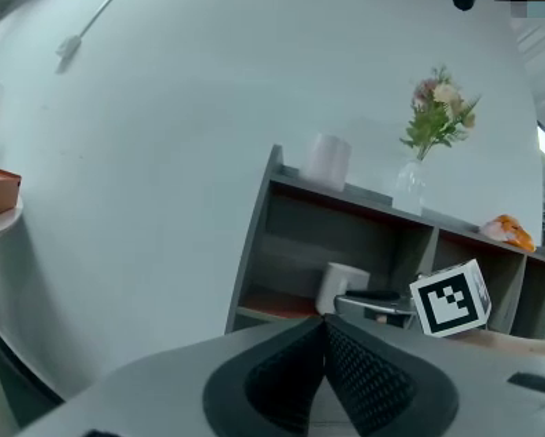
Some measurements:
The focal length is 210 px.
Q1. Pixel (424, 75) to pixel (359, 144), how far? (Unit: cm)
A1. 37.2

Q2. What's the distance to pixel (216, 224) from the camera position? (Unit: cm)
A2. 48.8

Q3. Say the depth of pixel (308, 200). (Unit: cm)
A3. 42.3

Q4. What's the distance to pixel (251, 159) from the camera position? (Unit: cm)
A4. 49.2

